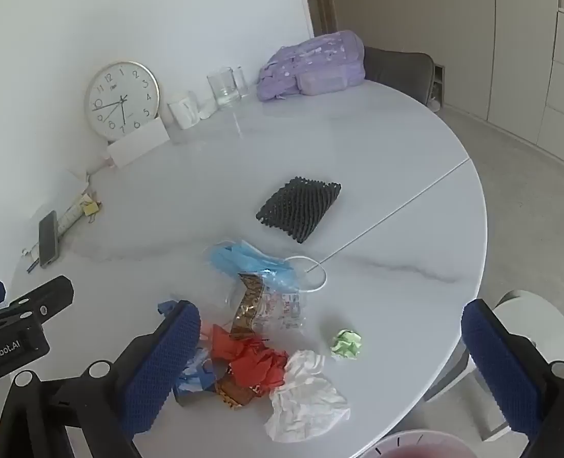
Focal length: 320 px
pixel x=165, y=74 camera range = 88.6cm
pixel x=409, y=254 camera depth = 42.9cm
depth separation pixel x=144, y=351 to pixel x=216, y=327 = 32.9cm
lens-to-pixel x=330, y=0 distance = 235.3cm
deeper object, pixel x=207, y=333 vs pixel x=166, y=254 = pixel x=166, y=254
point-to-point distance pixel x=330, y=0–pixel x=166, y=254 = 287.8cm
